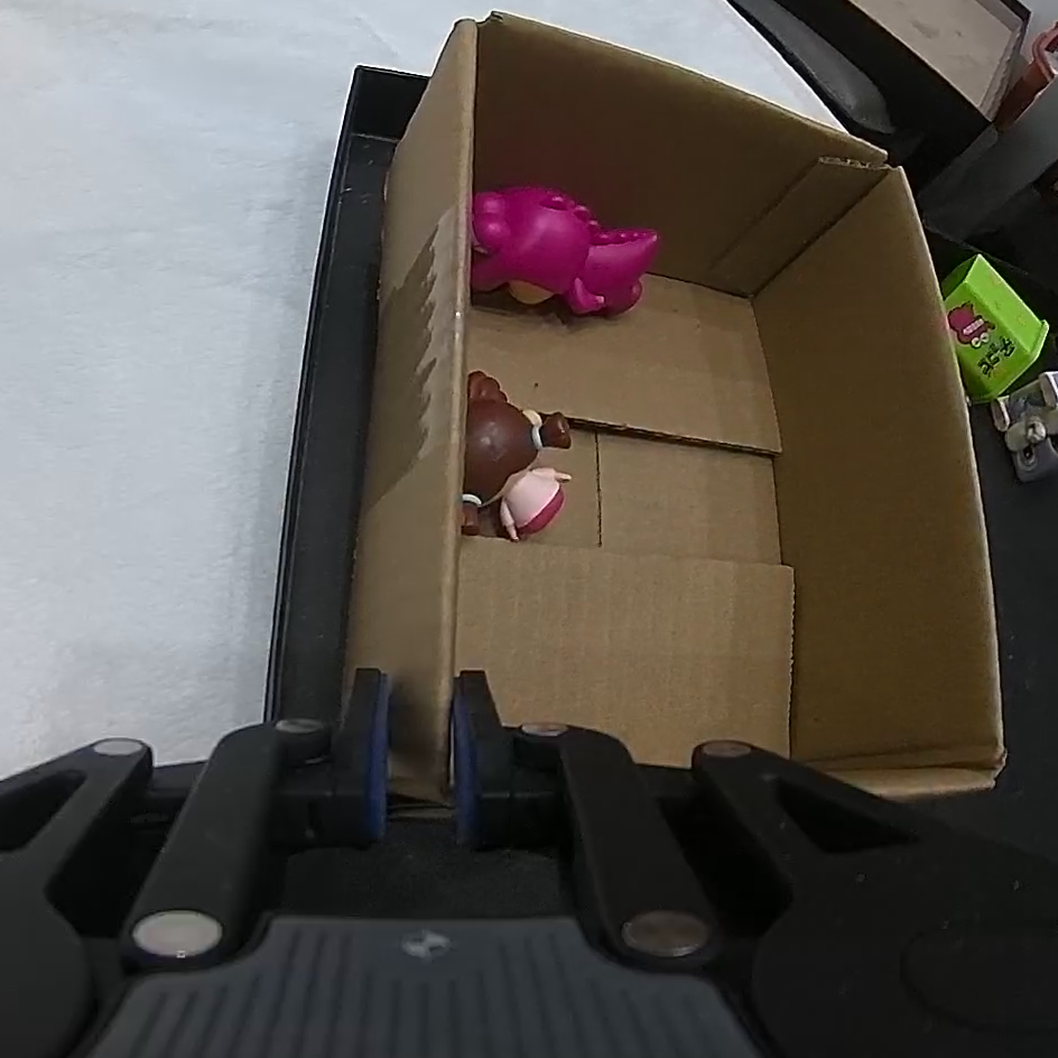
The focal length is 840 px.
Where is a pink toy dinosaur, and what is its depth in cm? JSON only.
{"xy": [540, 241], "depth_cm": 24.2}
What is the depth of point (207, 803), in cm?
8.1
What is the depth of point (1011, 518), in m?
0.316
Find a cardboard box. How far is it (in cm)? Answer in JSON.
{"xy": [764, 555], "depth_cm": 26.5}
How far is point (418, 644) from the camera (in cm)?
15.4
